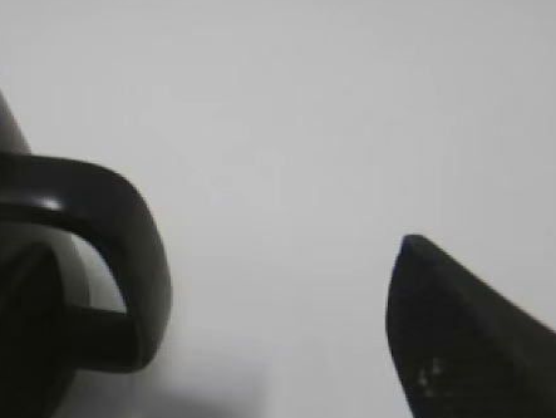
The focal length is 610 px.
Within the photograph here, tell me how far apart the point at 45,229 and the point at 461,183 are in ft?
0.428

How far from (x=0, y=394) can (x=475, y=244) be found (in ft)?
0.453

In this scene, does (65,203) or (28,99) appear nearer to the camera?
(65,203)

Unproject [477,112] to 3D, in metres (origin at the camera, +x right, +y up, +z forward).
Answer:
(0.071, 0.035, 0.226)

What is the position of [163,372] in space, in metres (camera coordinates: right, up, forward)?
(-0.029, -0.042, 0.160)

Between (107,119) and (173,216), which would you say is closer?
(173,216)

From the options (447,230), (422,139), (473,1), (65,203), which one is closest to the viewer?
(65,203)

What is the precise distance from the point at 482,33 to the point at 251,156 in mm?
118

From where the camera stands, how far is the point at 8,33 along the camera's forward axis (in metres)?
0.268

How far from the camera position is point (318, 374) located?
0.160 metres

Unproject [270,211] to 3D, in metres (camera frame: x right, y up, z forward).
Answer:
(-0.002, -0.001, 0.196)

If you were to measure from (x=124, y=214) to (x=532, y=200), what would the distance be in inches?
5.49

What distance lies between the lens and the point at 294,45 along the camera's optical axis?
0.256 meters

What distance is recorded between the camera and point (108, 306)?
17.3cm

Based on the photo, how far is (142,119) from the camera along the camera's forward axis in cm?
22.6

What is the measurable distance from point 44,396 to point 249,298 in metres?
0.073

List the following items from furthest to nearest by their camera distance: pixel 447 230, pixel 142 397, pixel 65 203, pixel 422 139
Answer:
pixel 422 139, pixel 447 230, pixel 142 397, pixel 65 203

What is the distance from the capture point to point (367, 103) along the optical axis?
23.0 cm

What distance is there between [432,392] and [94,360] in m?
0.068

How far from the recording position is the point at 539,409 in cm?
7.6

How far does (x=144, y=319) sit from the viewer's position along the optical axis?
11.9 cm

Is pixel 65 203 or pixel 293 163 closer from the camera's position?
pixel 65 203

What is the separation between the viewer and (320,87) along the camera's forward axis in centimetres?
23.7
